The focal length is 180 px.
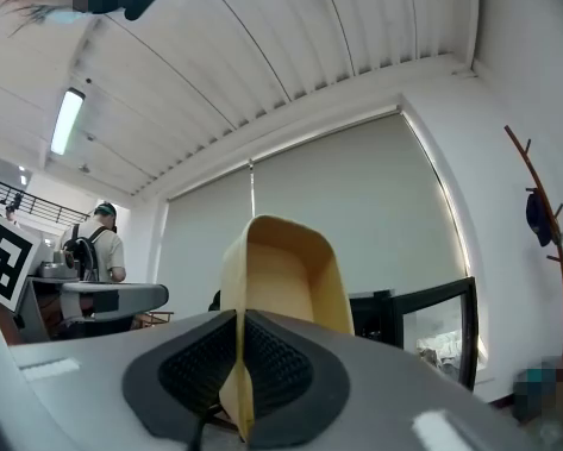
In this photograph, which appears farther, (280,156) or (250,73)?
(280,156)

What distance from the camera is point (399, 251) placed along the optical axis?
2513 mm

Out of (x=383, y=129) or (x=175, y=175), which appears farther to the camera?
(x=175, y=175)

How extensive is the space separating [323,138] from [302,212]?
5.384ft

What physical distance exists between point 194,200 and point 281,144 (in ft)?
9.82

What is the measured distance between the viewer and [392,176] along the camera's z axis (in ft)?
9.23

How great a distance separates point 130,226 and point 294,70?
7623 mm

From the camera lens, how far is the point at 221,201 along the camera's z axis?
4355 mm

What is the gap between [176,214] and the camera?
5121 mm

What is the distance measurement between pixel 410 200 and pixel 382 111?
181.3 cm

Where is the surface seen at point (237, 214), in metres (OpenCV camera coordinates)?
(-1.000, -0.248, 4.019)

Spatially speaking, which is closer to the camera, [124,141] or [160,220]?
[124,141]

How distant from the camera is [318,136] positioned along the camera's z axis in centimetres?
357.6

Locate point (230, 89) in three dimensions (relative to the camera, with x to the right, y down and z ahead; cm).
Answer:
(-93.6, -280.5, 308.3)

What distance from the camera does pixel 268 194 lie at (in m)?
3.80

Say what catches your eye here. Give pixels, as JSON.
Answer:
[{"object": "container", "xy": [281, 274]}]

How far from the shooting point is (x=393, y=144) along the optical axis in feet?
9.58

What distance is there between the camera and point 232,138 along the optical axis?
158.27 inches
